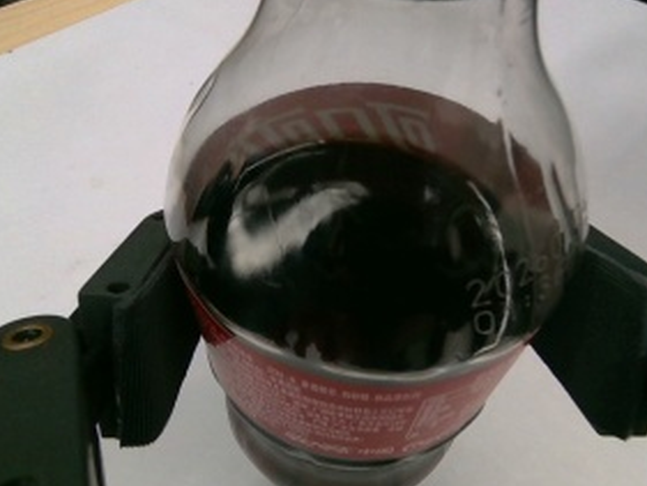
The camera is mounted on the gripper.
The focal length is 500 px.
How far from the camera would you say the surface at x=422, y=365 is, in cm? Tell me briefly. Looking through the camera, the surface at x=422, y=365 is about 7.0cm away.
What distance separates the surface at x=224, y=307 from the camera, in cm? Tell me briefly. Seen from the camera, the surface at x=224, y=307 lies at a depth of 7.5cm.
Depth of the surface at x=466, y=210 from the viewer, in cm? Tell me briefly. The depth of the surface at x=466, y=210 is 6.7cm.
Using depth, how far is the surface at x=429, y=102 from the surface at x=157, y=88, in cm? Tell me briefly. The direct distance between the surface at x=429, y=102 and the surface at x=157, y=88 works out to 26.8cm.
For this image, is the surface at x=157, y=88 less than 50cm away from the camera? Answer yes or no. Yes
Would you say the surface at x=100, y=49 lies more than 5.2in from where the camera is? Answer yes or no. Yes
